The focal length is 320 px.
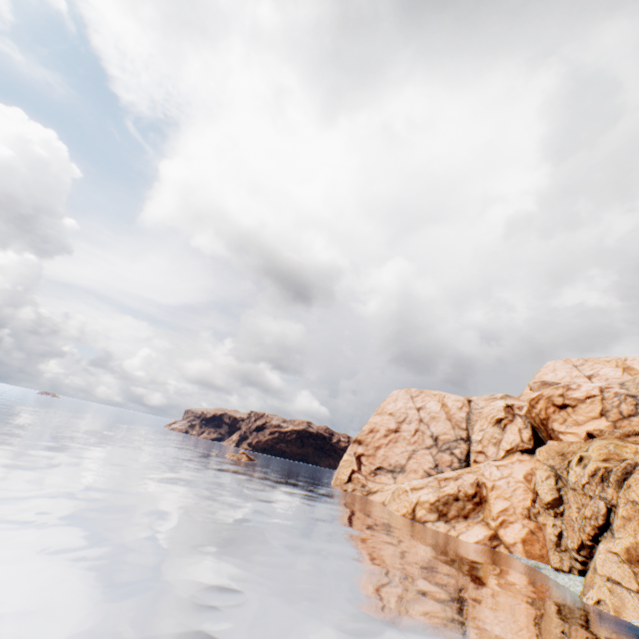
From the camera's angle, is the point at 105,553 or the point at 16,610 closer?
the point at 16,610

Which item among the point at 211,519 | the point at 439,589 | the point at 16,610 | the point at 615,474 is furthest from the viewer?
the point at 615,474

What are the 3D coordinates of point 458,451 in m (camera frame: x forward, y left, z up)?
(71.00, -30.95, -29.40)

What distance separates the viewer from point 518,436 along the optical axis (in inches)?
2190

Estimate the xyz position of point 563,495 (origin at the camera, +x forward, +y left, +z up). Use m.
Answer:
(35.53, -27.15, -19.60)

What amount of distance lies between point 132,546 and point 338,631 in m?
12.6

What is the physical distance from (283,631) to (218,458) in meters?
67.0

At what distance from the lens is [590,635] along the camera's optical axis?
20469mm

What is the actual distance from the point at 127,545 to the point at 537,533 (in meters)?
47.4

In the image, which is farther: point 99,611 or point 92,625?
point 99,611

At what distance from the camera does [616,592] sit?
2655 centimetres

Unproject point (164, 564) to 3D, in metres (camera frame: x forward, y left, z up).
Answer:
(17.41, 8.46, -13.35)

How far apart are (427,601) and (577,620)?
12069 millimetres

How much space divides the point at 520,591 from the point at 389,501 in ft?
106

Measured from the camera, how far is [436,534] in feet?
138

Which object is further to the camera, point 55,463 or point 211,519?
point 55,463

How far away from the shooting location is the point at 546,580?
3117 cm

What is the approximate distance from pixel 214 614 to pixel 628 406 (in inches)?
2374

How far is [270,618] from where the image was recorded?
14.5 m

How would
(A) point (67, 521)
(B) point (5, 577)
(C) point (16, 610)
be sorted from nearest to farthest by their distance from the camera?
(C) point (16, 610) < (B) point (5, 577) < (A) point (67, 521)

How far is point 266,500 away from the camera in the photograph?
39719mm

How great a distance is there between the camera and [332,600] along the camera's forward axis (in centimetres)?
1752

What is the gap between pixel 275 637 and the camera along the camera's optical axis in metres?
13.2
